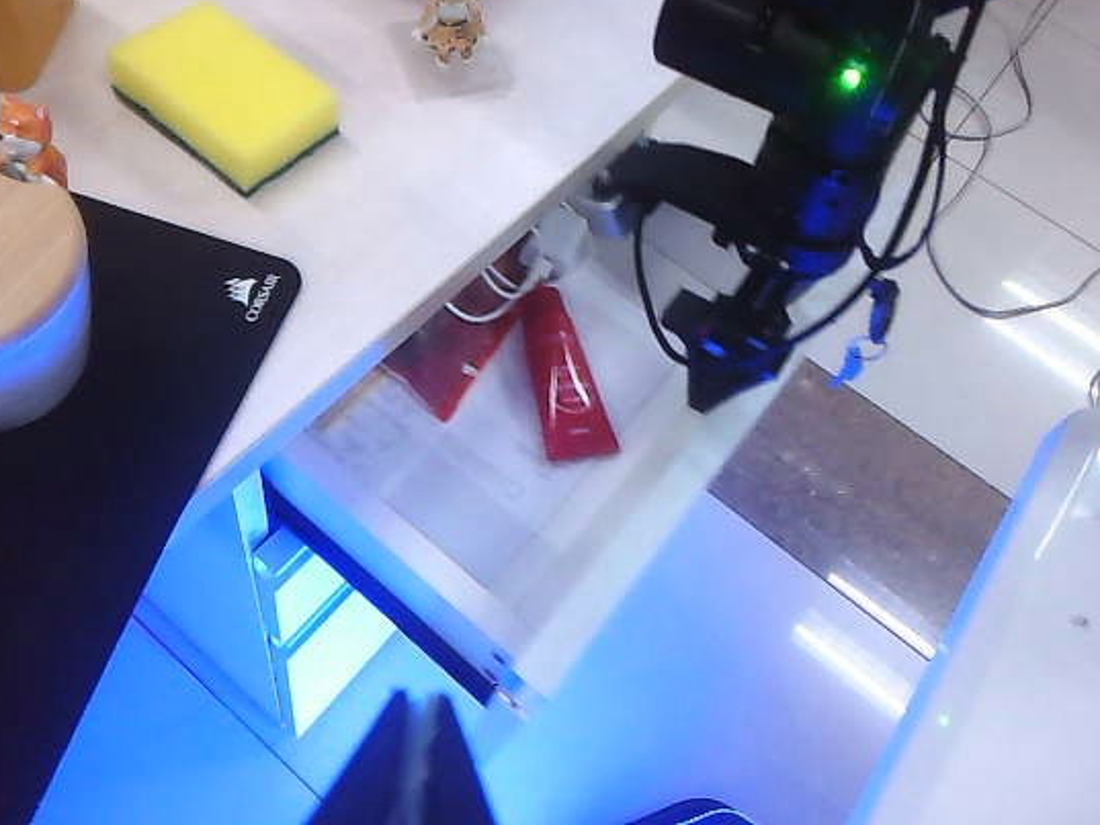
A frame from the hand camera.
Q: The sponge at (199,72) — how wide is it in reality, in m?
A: Best guess: 0.072 metres.
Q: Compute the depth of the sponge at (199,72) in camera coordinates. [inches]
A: Roughly 18.8 inches.
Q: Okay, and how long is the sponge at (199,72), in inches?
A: I'd guess 4.1 inches.
